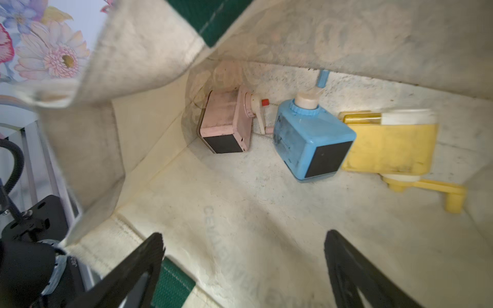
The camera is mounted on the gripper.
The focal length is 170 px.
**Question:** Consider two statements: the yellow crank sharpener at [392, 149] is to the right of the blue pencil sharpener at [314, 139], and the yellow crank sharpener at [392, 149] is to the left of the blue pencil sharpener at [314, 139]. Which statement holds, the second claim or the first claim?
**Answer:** the first claim

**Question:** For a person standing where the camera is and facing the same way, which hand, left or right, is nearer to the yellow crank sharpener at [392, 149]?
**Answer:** right

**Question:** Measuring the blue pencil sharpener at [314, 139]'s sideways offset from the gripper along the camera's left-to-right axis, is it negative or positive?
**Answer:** positive

